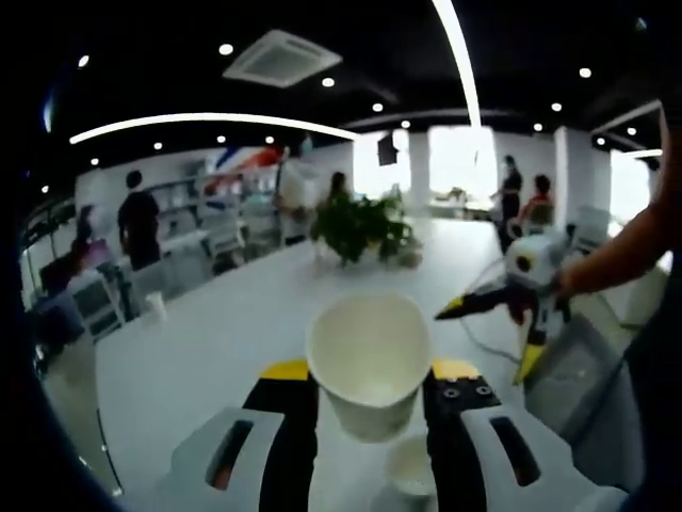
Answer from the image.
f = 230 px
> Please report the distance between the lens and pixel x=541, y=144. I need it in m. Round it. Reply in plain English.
Pixel x=541, y=144 sits about 3.3m away.
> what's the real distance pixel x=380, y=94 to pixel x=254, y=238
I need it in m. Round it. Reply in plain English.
It comes to 3.4m.
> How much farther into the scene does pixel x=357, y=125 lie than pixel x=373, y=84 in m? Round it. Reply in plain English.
It's 1.7m deeper.
